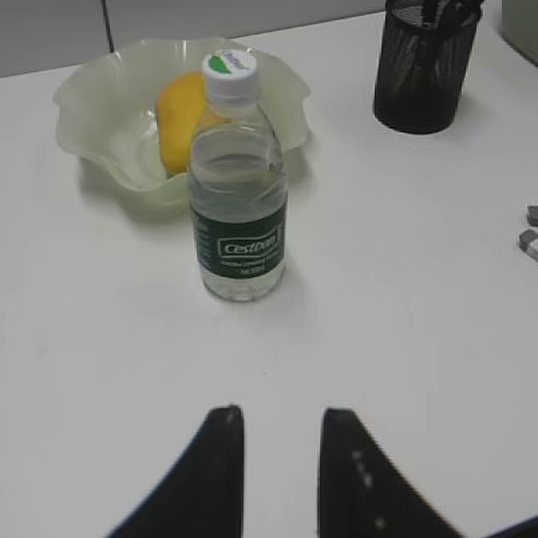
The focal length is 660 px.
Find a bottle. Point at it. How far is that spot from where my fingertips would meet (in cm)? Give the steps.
Where the fingertips would meet: at (278, 454), depth ~ 12.0 cm
Bottle: at (237, 178), depth ~ 39.0 cm
Ahead = object depth - fingertip depth = 39.0 - 12.0 = 27.0 cm
Right of the fingertips ~ -1.9 cm
Down from the fingertips ~ -9.3 cm
Total distance = sqrt(ahead**2 + right**2 + down**2) = sqrt(27.0**2 + (-1.9)**2 + (-9.3)**2) = 28.6 cm
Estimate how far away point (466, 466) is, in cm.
38.2
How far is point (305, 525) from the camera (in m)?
0.36
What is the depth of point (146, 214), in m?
0.53
